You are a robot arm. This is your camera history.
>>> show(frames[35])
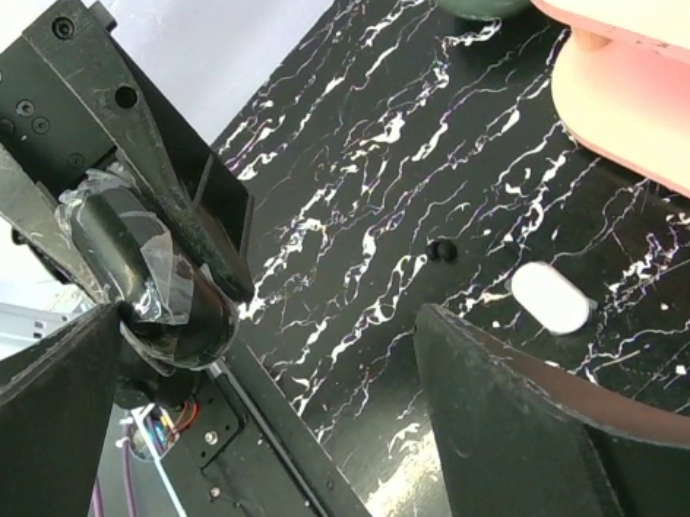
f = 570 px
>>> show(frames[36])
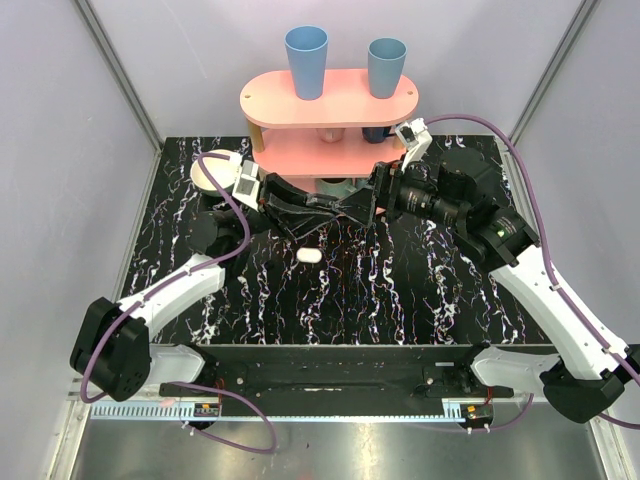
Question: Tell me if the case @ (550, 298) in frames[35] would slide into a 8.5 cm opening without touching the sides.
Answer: yes

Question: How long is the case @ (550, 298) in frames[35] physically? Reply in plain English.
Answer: Estimated 6.7 cm.

